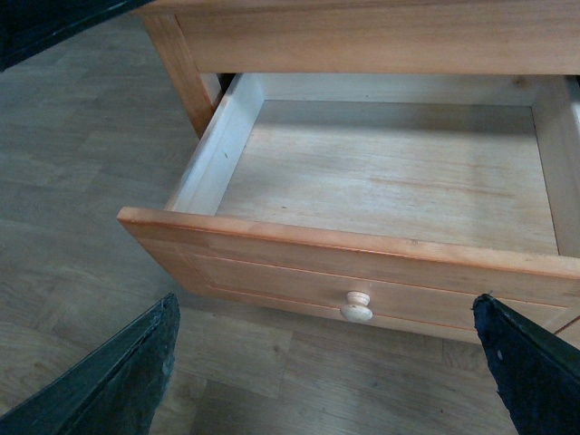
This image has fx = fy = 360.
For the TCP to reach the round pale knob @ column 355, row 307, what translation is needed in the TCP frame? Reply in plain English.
41 millimeters to the right, 122 millimeters down and 127 millimeters forward, relative to the hand.
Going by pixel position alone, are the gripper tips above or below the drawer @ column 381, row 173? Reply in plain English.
In the frame, the gripper tips are below the drawer @ column 381, row 173.
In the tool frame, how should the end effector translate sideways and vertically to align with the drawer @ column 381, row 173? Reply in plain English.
Aligning the claw with the drawer @ column 381, row 173 in the gripper's own frame takes 90 millimeters to the right and 82 millimeters down.
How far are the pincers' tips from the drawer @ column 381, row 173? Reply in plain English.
Roughly 317 millimeters.
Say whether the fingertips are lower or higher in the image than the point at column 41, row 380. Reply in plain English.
In the image, the fingertips appear higher than the point at column 41, row 380.
